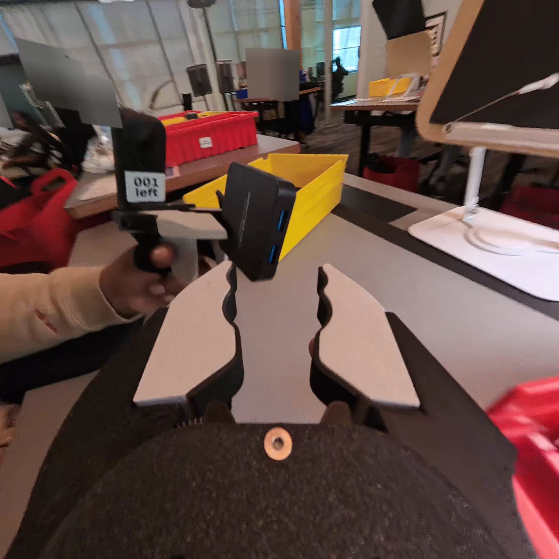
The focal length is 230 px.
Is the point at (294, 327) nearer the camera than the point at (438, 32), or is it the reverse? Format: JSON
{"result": "point at (294, 327)"}

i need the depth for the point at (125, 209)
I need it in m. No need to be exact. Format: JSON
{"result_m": 0.2}

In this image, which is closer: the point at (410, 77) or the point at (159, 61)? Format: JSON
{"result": "point at (410, 77)"}

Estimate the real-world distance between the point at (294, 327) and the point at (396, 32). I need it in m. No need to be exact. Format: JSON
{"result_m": 2.2}

